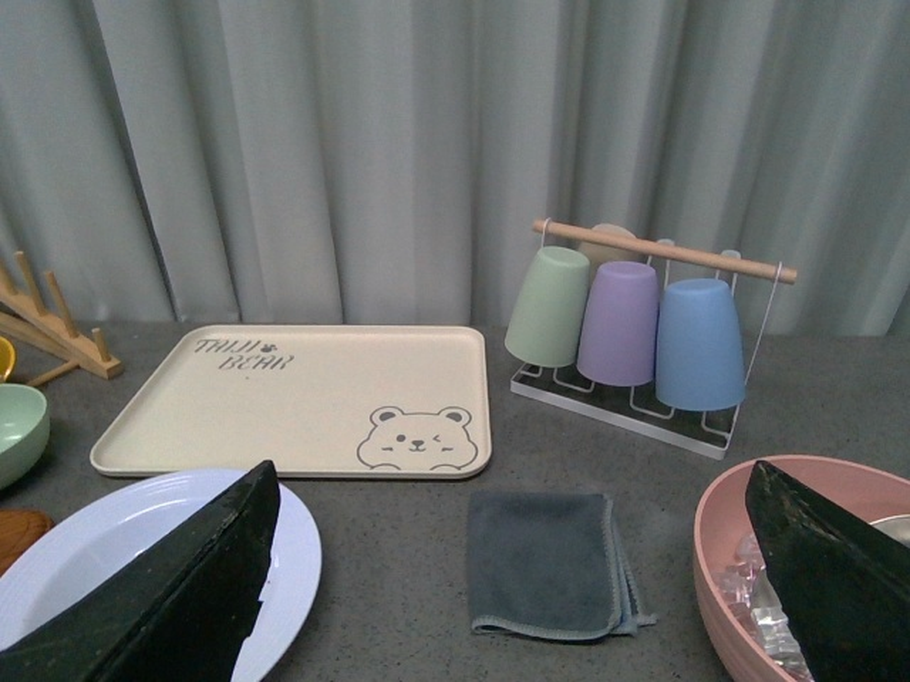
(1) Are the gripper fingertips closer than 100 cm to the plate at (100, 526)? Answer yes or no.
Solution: yes
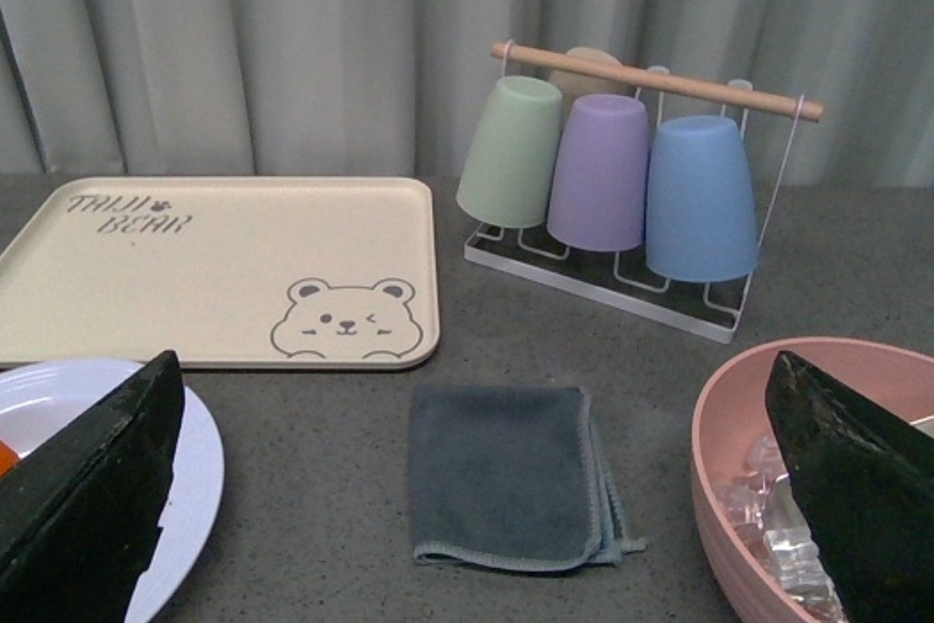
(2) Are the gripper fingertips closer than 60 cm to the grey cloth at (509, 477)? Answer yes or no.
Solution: yes
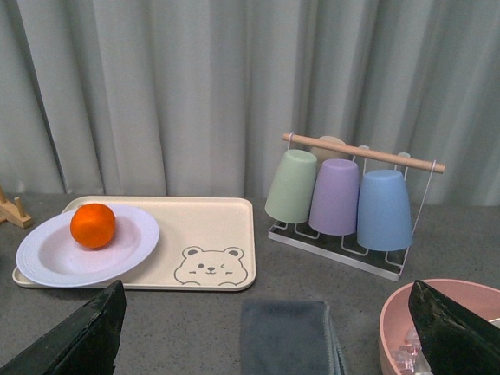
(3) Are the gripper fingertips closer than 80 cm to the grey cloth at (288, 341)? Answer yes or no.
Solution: yes
